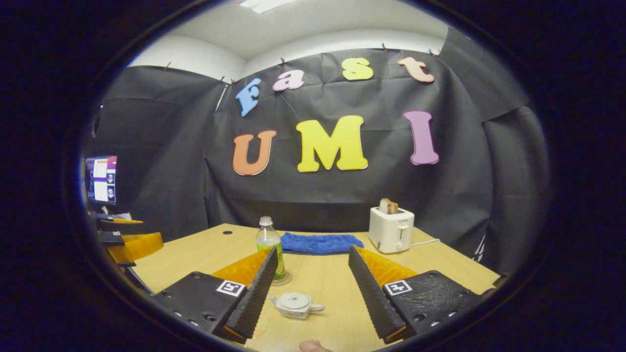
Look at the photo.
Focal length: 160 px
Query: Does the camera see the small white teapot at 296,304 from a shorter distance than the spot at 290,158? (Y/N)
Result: Y
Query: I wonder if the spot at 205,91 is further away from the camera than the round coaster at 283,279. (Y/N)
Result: Y
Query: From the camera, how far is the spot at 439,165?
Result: 60.0 centimeters
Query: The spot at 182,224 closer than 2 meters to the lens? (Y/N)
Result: Y
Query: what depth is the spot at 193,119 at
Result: 88.2 centimeters
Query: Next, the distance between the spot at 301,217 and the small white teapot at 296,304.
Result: 65.4 centimeters
